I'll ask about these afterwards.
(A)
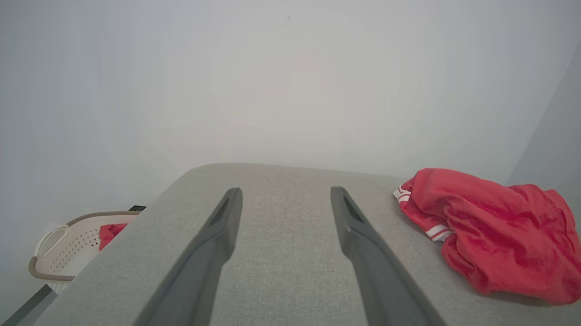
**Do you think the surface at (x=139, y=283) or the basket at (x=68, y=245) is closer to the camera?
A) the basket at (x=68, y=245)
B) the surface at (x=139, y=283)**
B)

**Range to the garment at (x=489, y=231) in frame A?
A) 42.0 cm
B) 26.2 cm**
B)

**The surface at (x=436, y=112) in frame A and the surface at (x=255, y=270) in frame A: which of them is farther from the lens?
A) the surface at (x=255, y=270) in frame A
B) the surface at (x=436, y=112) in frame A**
B)

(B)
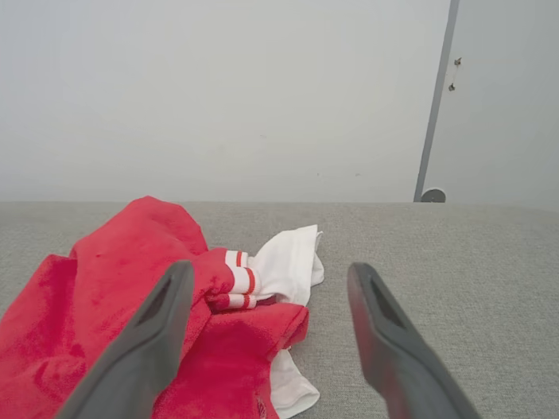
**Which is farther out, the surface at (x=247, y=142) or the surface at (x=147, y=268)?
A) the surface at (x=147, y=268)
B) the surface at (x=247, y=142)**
B)

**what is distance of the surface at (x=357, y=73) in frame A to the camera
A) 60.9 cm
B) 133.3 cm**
A)

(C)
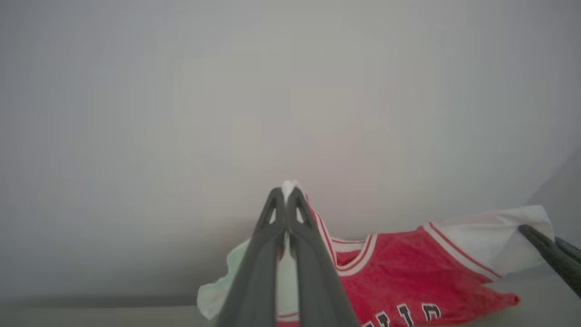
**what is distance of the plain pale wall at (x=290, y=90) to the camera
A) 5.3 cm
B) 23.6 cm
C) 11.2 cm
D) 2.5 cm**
B)

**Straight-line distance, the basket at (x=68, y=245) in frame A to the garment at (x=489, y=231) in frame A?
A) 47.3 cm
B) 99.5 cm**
B)

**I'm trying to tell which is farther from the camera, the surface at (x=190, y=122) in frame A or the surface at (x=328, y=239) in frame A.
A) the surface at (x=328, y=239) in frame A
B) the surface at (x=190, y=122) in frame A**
B)

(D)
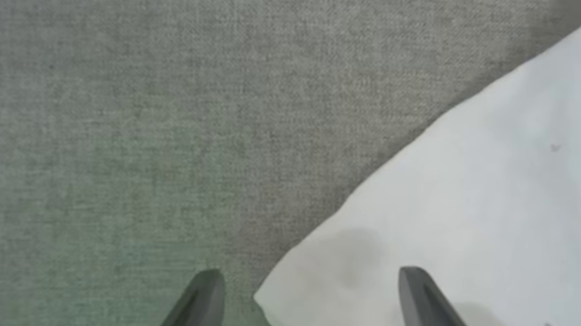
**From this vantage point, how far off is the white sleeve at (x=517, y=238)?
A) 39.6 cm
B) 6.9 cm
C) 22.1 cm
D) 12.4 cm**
D)

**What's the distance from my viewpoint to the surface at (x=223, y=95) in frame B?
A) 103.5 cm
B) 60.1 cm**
B)

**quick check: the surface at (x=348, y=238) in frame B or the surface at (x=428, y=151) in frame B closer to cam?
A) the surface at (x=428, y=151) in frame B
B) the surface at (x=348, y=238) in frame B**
B)

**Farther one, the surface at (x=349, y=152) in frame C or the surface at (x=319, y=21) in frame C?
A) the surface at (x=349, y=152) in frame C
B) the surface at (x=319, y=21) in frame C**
A)

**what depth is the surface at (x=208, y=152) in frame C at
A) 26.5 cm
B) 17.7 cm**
A)

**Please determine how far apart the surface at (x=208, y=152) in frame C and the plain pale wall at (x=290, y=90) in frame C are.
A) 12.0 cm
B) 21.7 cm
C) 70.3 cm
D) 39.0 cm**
A)

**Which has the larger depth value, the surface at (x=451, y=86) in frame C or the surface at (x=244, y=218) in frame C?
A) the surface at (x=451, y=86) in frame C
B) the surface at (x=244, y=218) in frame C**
B)

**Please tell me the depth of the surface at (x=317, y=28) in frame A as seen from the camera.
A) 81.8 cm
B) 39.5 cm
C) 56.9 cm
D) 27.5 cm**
C)

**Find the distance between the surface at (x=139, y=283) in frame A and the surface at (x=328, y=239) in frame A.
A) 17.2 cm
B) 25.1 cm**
B)

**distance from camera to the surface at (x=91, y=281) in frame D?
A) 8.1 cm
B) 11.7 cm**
B)

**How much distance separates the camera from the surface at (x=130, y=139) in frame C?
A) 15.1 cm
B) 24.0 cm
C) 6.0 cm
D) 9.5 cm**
B)

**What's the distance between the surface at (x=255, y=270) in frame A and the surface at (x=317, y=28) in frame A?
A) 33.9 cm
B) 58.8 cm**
B)

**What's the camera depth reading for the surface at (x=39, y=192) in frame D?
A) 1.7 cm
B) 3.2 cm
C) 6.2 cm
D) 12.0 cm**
D)

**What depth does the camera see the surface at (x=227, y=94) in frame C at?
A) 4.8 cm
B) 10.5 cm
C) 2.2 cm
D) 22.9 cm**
D)

